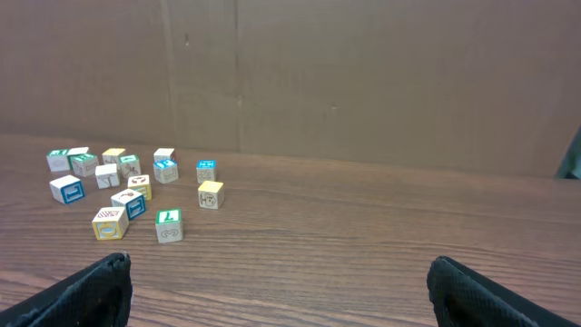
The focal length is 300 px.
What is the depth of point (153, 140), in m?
0.668
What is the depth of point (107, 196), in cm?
46.8
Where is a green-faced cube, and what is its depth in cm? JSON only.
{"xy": [168, 221], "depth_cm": 36.8}
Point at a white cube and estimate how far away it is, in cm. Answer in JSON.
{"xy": [105, 172], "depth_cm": 47.8}
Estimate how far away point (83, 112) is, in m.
0.658
